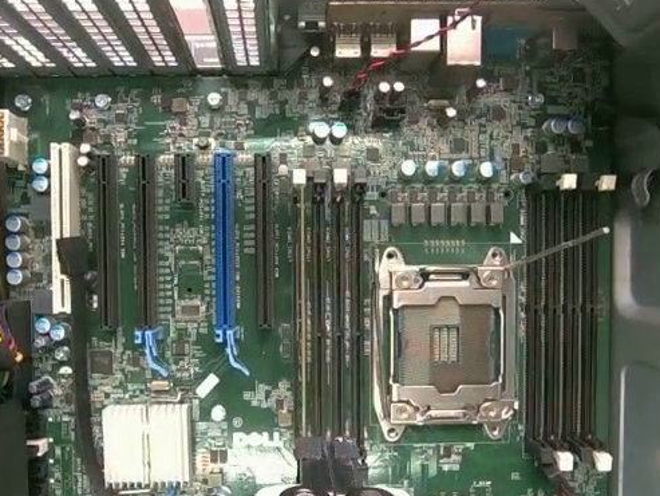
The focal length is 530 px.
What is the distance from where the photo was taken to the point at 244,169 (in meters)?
0.279

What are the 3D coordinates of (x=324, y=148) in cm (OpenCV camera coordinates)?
(-0.3, -5.2, 28.3)

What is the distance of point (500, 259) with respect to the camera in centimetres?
28.9

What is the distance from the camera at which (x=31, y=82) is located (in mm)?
270

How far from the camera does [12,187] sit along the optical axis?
267 mm

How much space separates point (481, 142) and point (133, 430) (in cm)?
23.7

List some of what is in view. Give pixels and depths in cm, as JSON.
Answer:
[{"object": "empty CPU socket", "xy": [443, 341], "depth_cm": 28.3}, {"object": "motherboard", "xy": [198, 259], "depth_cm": 27.5}]

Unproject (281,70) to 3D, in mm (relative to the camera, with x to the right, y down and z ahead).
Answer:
(-26, -94, 284)

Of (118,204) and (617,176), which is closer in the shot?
(118,204)

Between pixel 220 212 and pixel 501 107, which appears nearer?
pixel 220 212

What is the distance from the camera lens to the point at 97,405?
0.878 ft

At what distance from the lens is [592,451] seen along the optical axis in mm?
273

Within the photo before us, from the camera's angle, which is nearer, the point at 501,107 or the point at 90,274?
the point at 90,274

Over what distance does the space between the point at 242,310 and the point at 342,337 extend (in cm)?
5.4

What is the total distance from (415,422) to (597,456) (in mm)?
93

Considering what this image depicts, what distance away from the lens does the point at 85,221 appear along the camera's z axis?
0.270 m

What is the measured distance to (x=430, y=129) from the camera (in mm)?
289

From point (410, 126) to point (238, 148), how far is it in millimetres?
92
